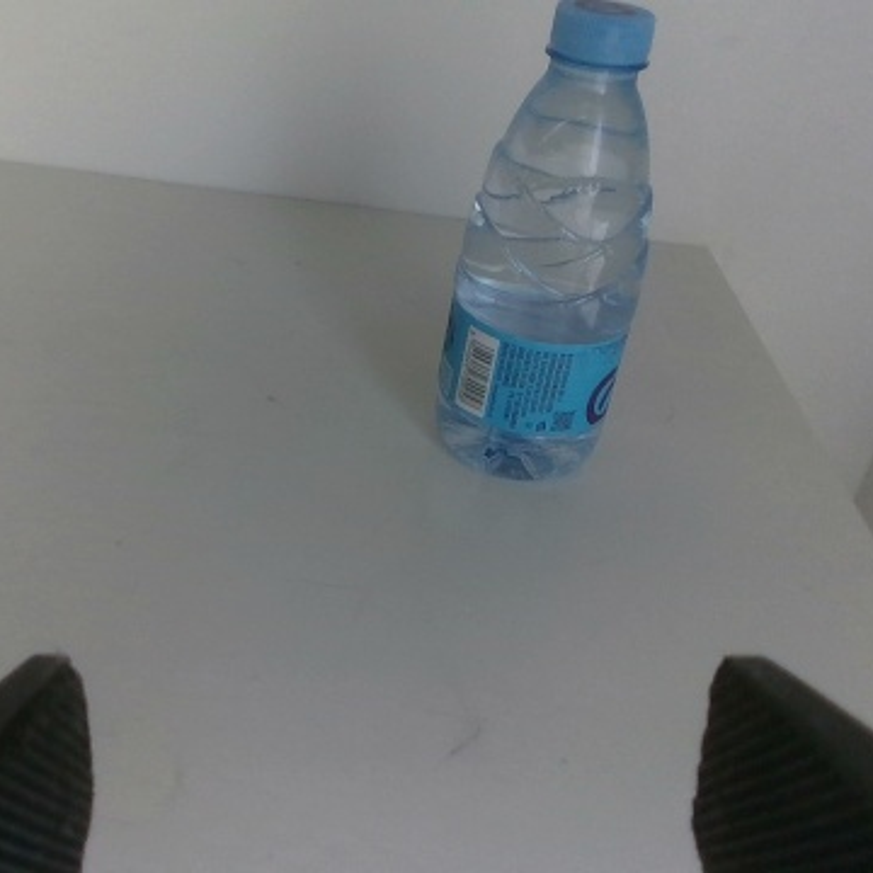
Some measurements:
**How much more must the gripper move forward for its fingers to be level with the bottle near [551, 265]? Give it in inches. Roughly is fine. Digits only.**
11

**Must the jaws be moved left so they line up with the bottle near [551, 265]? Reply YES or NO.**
NO

